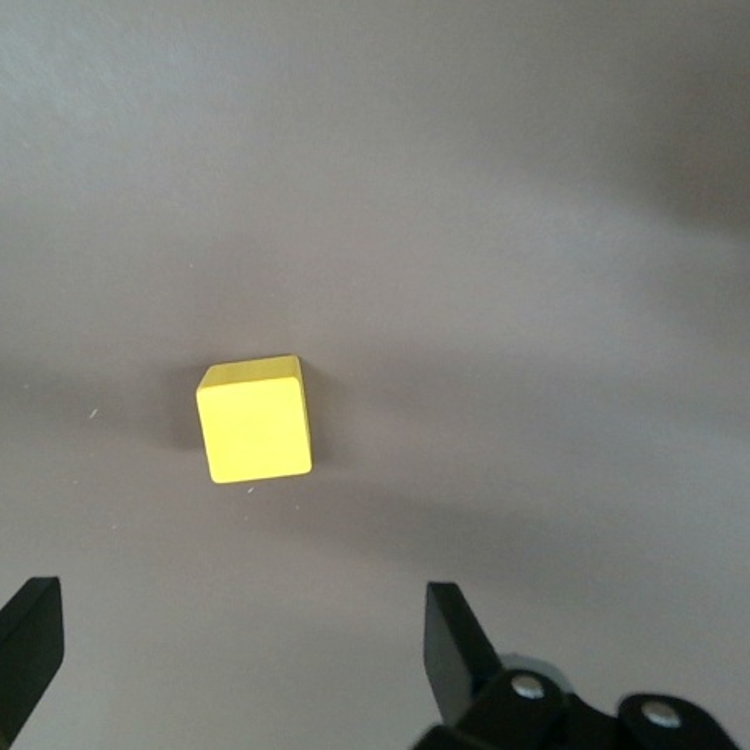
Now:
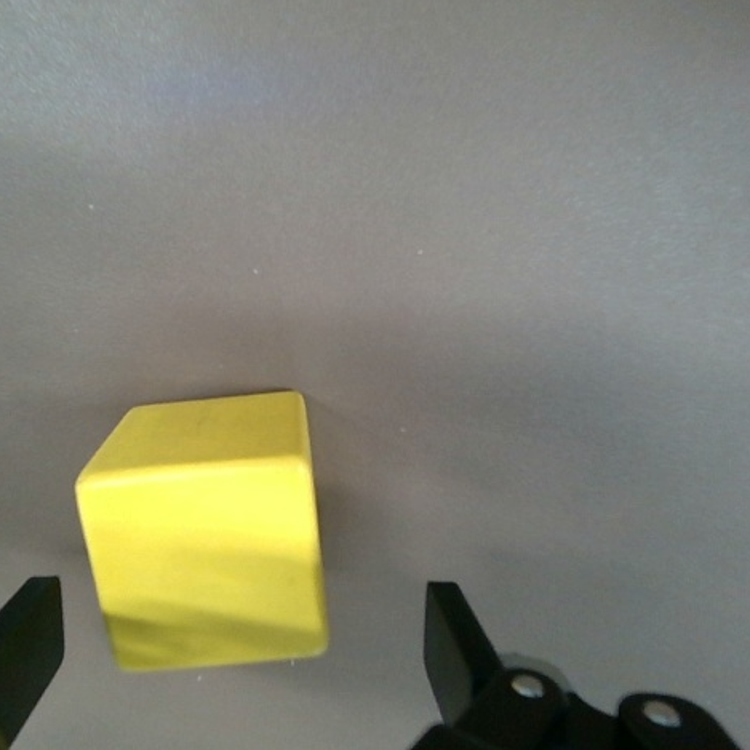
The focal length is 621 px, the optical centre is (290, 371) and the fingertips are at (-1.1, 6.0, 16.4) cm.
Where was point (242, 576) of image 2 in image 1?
[270, 435]
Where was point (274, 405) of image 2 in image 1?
[284, 360]
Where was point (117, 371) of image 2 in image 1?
[204, 347]
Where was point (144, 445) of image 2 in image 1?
[223, 377]
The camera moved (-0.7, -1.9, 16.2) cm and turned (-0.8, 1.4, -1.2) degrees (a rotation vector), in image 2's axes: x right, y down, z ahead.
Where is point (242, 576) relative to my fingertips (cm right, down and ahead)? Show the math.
In image 1: (270, 435)
Lens distortion: small
Without the rotation = (270, 435) rotated by (0.8, -1.4, 1.2) degrees = (254, 426)
Disparity in y = 426 - 576 = -150 px
Pixels from centre = 426 - 371 = 55 px
Depth = (focal length · move down - pixels from centre · move ahead) / disparity = (621 · (-1.9) - 55 · 16.2) / (-150) = (-1179.9 - 891) / (-150) = -2070.9 / (-150) = 13.8 cm
Right of the camera = (x - centre x) · depth / focal length = (242 - 290) · 13.8 / 621 = -1.1 cm
Down from the camera = (y - centre y) · depth / focal length = (576 - 371) · 13.8 / 621 = 4.6 cm
Offset = (right, down, depth) - fingertips = (-1.1, 4.6, 13.8) - (-1.1, 6.0, 16.4) = (0.0, -1.4, -2.6) cm
Is that point where the fingertips would close? maybe
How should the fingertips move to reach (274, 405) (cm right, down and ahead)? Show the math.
In image 1: (284, 360)
Lens distortion: small
Without the rotation = (284, 360) rotated by (0.8, -1.4, 1.2) degrees = (269, 351)
Disparity in y = 351 - 405 = -54 px
Pixels from centre = 351 - 371 = -20 px
Depth = (focal length · move down - pixels from centre · move ahead) / disparity = (621 · (-1.9) - (-20) · 16.2) / (-54) = (-1179.9 - (-324)) / (-54) = -855.9 / (-54) = 15.8 cm
Right of the camera = (x - centre x) · depth / focal length = (274 - 290) · 15.8 / 621 = -0.4 cm
Down from the camera = (y - centre y) · depth / focal length = (405 - 371) · 15.8 / 621 = 0.9 cm
Offset = (right, down, depth) - fingertips = (-0.4, 0.9, 15.8) - (-1.1, 6.0, 16.4) = (0.7, -5.1, -0.6) cm
Is that point where the fingertips would close? no
